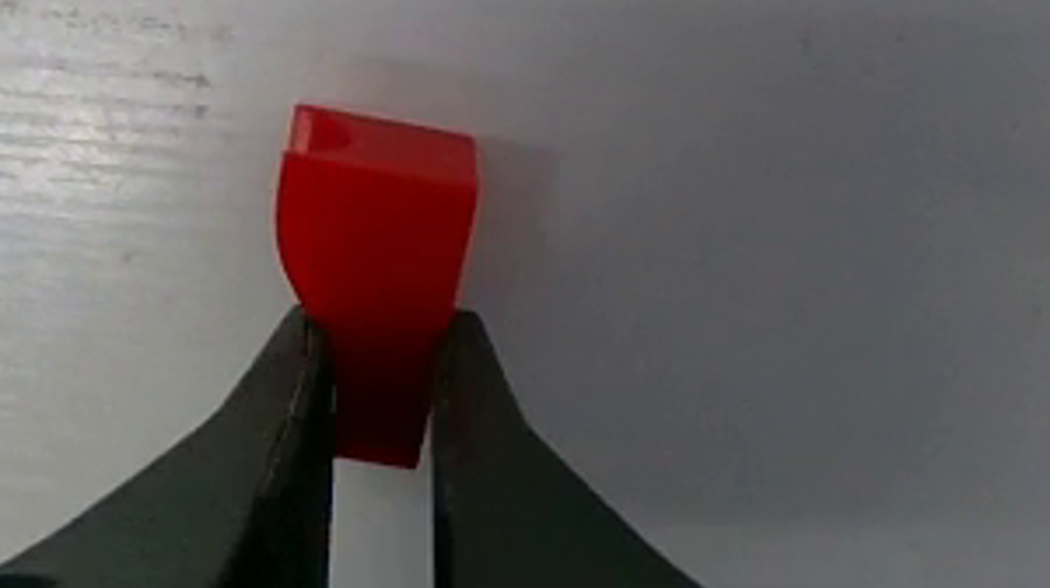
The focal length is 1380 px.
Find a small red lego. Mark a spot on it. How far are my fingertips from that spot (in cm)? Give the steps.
Where the fingertips would meet: at (388, 333), depth ≈ 14.9 cm
Small red lego: at (383, 225), depth ≈ 13.0 cm
Ahead = object depth − fingertip depth = 13.0 − 14.9 = -1.9 cm
Right of the fingertips ≈ 0.0 cm
Down from the fingertips ≈ -1.2 cm
Distance = √(ahead² + right² + down²) = √((-1.9)² + 0.0² + (-1.2)²) = 2.2 cm
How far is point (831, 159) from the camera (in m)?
0.141
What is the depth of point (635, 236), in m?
0.144
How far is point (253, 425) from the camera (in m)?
0.109
